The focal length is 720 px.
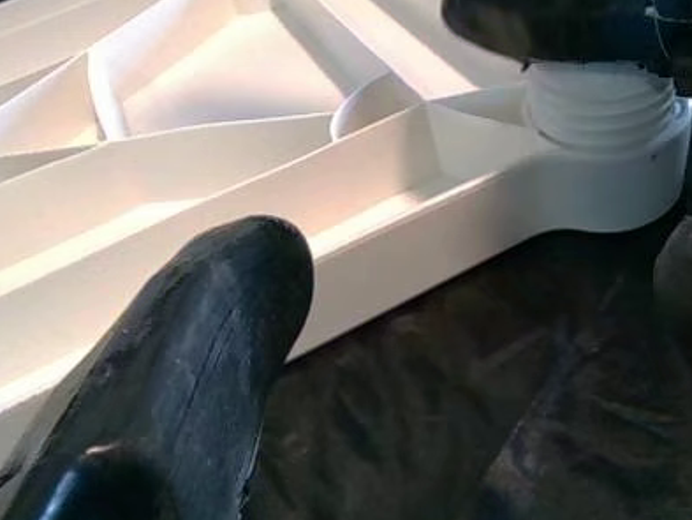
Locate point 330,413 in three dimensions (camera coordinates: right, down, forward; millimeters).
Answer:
(-4, 43, 211)

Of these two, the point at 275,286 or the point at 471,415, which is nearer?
the point at 275,286

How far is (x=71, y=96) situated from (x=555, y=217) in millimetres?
238

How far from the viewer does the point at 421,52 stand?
12.92 inches

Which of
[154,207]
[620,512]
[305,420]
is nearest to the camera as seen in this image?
[620,512]

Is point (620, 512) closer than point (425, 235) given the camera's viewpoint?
Yes

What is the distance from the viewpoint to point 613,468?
0.17m

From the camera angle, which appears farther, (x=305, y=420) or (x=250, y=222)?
(x=305, y=420)

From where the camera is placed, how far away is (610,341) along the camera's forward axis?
0.20 meters

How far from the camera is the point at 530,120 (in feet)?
0.74

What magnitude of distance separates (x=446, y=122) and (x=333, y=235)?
54 millimetres

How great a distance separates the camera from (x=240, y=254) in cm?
8.5

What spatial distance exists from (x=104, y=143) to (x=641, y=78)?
195 millimetres

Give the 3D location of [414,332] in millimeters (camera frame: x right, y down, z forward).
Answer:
(21, 22, 220)

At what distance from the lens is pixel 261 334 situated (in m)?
0.09

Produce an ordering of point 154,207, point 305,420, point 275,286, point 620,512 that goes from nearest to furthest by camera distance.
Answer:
point 275,286
point 620,512
point 305,420
point 154,207

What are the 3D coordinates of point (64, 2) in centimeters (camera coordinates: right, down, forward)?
(-16.3, -15.0, 42.6)

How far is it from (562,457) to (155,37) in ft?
1.01

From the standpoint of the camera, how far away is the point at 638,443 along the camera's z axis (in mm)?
176

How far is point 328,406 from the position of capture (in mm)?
212

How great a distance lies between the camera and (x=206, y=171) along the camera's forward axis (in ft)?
0.91

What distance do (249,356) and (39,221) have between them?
0.733 feet

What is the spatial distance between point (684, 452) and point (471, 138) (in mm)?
116
